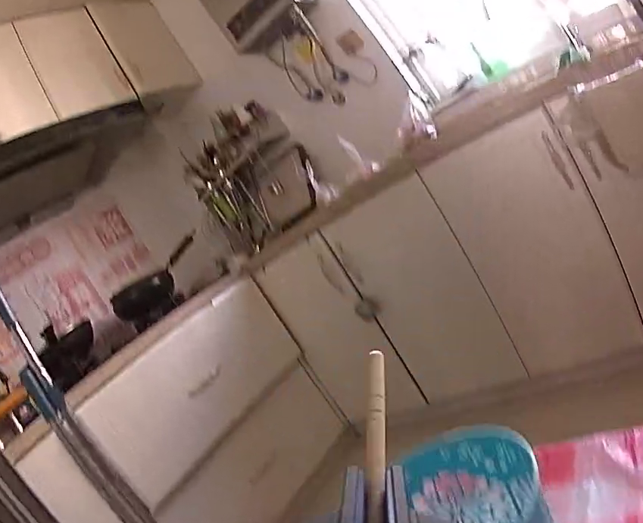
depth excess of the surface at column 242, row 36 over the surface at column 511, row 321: 0.52 meters
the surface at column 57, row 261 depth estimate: 1.70 meters
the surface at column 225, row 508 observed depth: 1.19 meters
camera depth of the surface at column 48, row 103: 1.47 meters
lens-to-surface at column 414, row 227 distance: 1.22 meters
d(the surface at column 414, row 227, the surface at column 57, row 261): 1.41 meters
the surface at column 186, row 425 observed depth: 1.21 meters
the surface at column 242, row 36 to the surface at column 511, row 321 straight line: 1.44 meters
